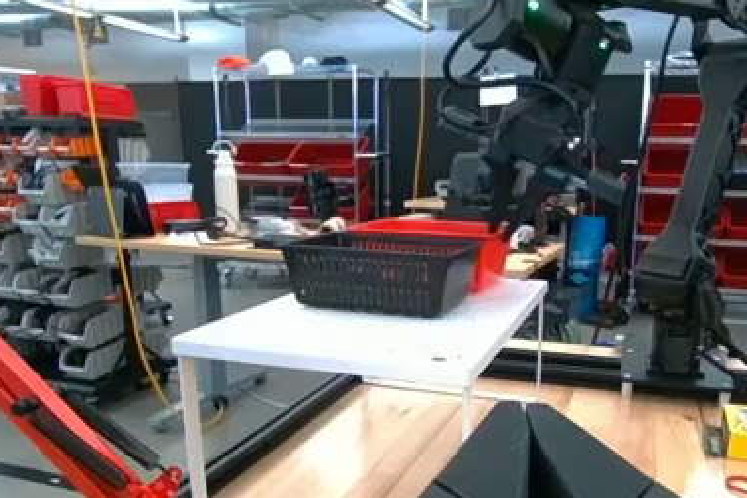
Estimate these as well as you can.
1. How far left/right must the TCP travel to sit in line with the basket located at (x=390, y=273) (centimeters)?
7.3 centimeters to the left
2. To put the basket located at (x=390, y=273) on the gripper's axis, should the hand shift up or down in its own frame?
Down
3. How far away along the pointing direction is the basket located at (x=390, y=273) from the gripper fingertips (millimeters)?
Around 395 millimeters
